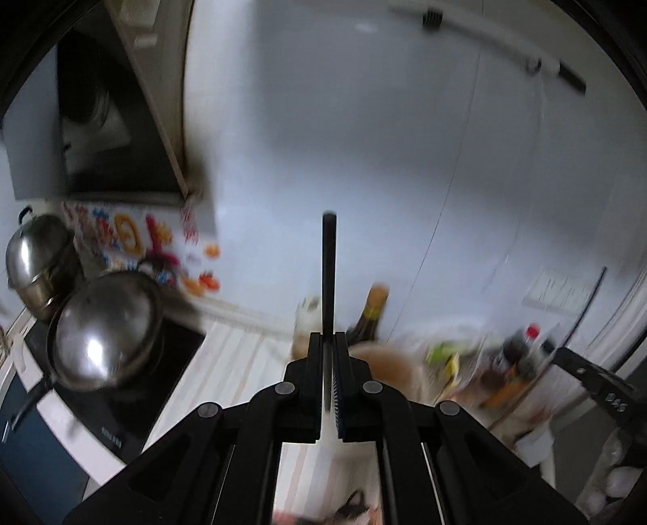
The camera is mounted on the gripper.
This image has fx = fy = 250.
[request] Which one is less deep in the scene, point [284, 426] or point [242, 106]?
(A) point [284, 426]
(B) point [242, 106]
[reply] (A)
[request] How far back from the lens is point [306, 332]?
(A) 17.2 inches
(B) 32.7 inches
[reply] (A)
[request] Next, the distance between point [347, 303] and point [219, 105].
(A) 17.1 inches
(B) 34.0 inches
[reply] (A)
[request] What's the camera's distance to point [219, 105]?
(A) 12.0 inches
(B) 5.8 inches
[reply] (A)
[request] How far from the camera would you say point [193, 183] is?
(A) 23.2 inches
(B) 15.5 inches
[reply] (B)
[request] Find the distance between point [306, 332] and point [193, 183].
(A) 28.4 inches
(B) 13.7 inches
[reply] (B)
